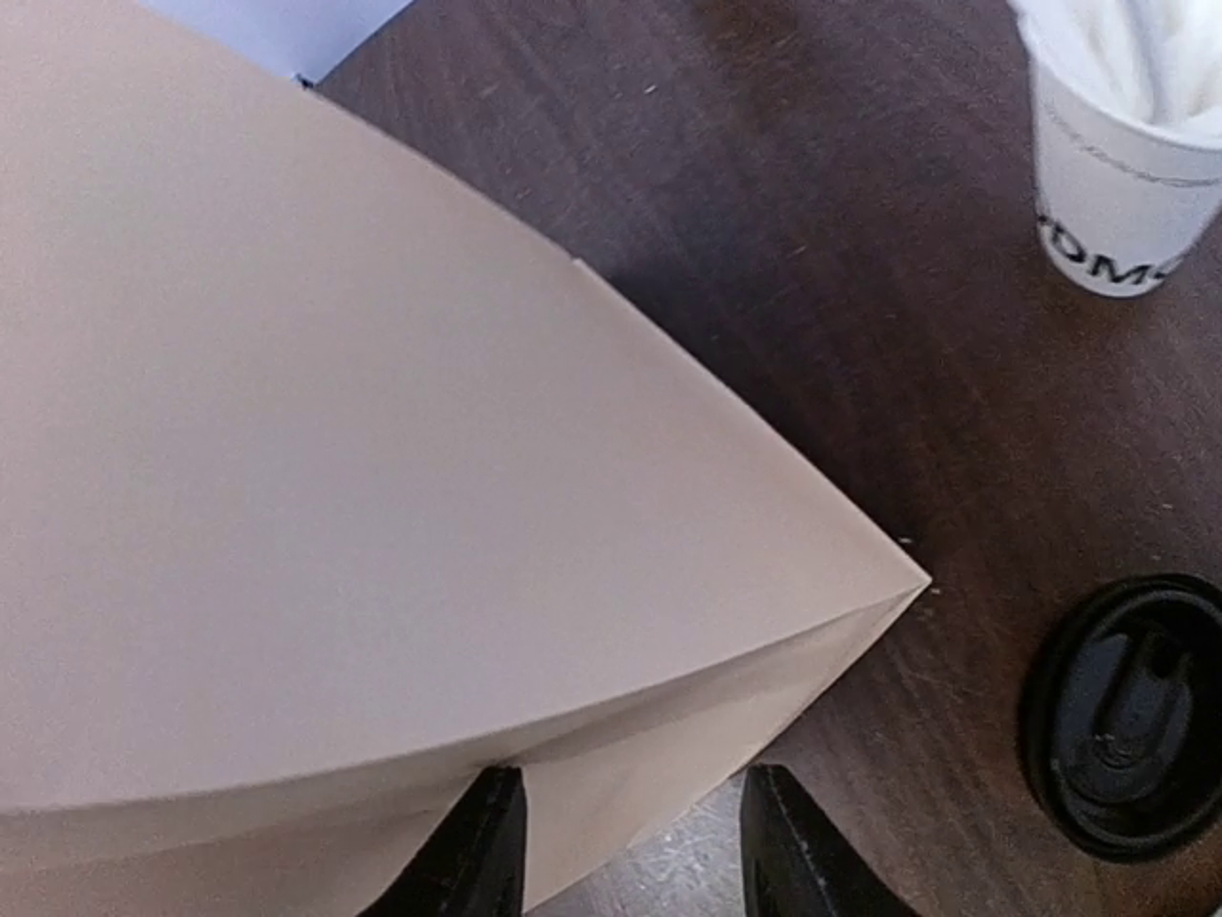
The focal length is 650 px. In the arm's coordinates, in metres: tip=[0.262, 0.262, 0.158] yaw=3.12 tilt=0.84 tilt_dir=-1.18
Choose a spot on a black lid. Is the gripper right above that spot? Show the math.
Black lid: at (1121, 698)
Going straight down, the gripper lands at: (796, 720)
Error right in the picture ≈ 0.115 m
Error up in the picture ≈ -0.004 m
Picture right, in the arm's axes = (cos(yaw), sin(yaw)) = (cos(3.12), sin(3.12)) = (-1.000, 0.022)
Picture up, in the arm's axes = (-sin(yaw), cos(yaw)) = (-0.022, -1.000)
Move = error right · picture right + error up · picture up = 0.115 · (-1.000, 0.022) + (-0.004) · (-0.022, -1.000) = (-0.115, 0.007) m
Goal = tip + move = (0.262, 0.262) + (-0.115, 0.007) = (0.147, 0.269) m
Length of the move = √((-0.115)² + 0.007²) = 0.115 m
Lined up (within 0.02 m)? 0.115 ≥ 0.02, so no
